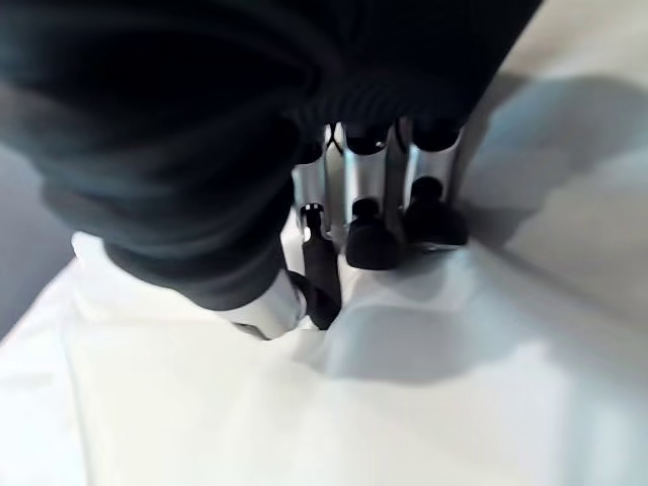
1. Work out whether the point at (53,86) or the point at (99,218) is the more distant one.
The point at (99,218).
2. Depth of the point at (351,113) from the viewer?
3.6 inches.
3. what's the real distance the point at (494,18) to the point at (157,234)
4.1 inches.
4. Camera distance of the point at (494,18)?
3.4 inches.
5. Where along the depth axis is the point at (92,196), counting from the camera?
2.8 inches.
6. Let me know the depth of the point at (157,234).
3.1 inches.
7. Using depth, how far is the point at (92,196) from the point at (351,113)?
2.7 inches.
